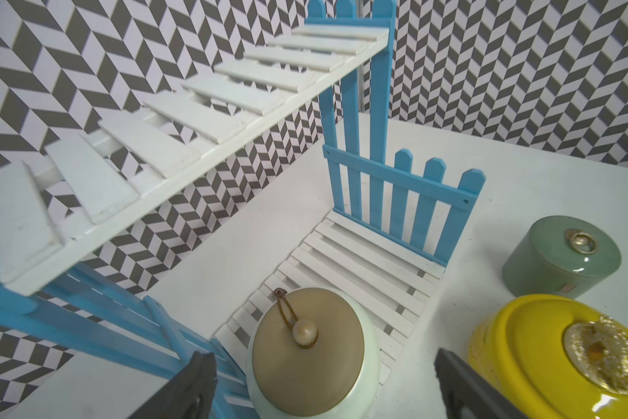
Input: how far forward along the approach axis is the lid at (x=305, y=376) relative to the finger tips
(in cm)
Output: about 5.9 cm
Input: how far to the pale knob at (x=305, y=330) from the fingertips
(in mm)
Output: about 116 mm
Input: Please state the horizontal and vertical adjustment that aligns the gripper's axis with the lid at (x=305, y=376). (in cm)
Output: left by 0.5 cm, then down by 10.9 cm
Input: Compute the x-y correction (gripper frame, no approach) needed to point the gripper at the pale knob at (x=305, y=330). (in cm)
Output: left by 0.5 cm, then down by 8.3 cm
